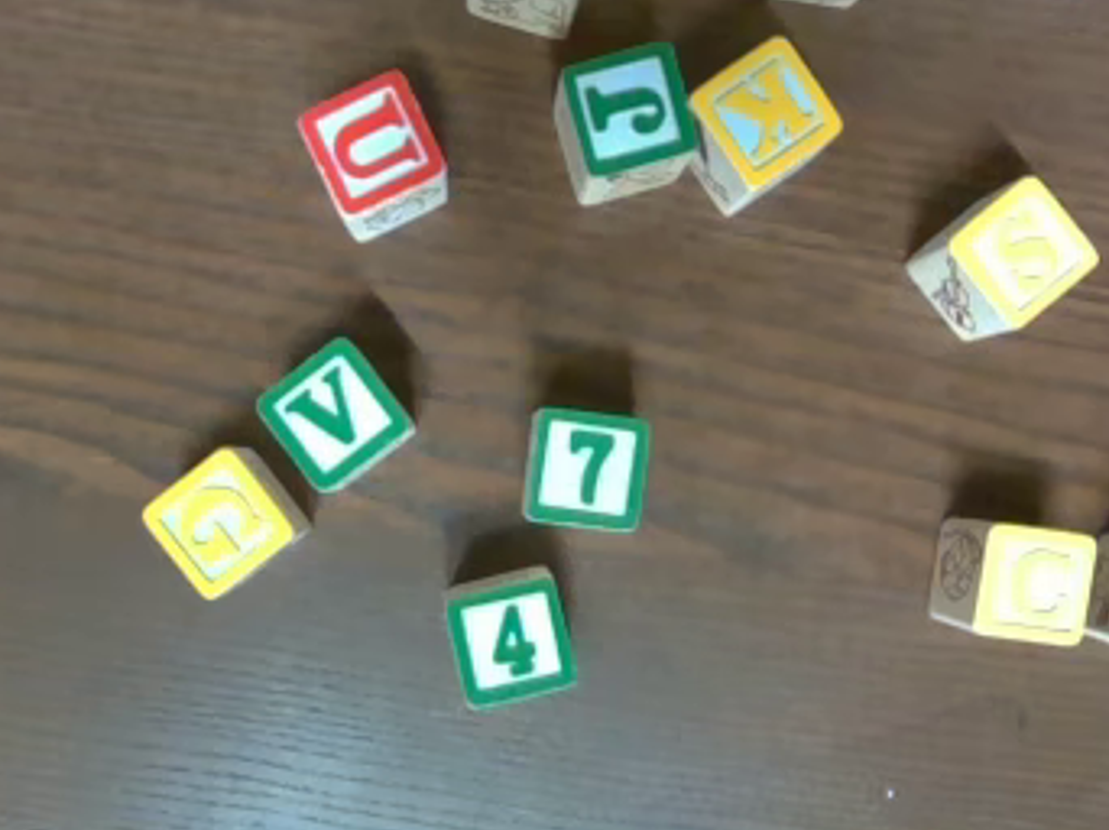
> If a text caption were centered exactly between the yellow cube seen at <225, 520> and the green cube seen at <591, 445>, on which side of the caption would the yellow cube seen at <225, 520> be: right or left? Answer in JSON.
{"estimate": "left"}
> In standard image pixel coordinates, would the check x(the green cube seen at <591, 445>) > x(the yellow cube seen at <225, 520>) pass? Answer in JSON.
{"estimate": "yes"}
